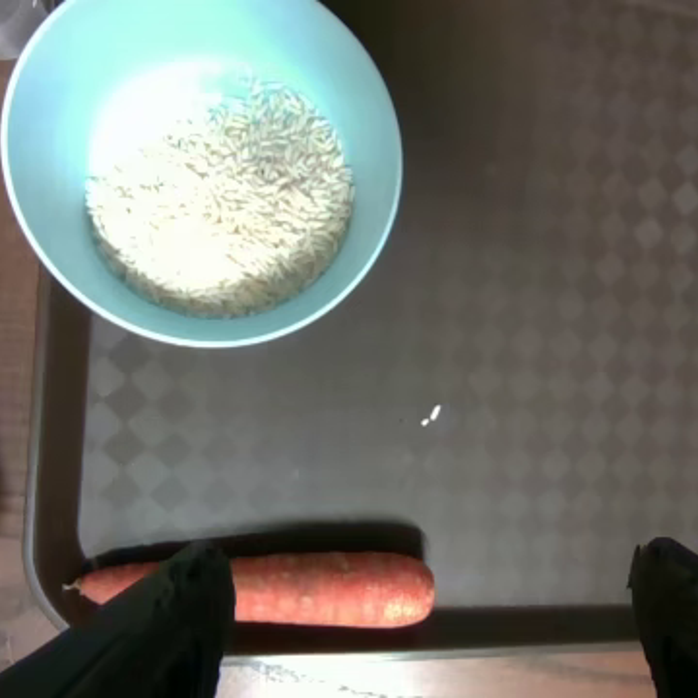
The side of the image the carrot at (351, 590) must move toward to reach the pale blue bowl at (123, 57) is the left.
The vertical direction in the picture that takes the carrot to the black tray at (609, 301) is up.
direction to move the carrot to reach the black tray at (609, 301), left or right: right
